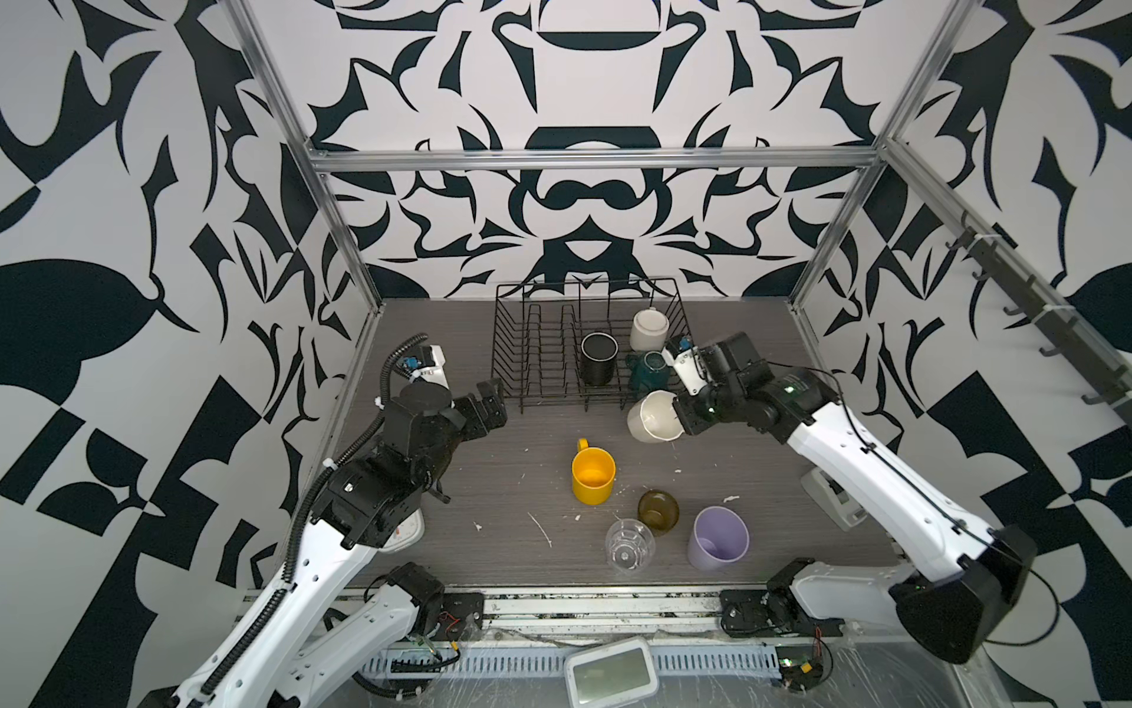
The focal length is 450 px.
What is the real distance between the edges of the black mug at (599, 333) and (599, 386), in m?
0.121
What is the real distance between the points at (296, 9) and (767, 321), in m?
1.211
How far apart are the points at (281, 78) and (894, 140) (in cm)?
120.4
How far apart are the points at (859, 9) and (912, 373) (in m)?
0.663
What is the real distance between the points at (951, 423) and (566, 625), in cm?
76.2
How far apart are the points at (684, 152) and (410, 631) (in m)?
1.009
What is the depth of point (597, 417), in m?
1.006
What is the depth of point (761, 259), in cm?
118.4
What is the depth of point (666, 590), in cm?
78.6
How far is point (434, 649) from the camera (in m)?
0.717
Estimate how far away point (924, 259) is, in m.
0.844
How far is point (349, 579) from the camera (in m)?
0.455
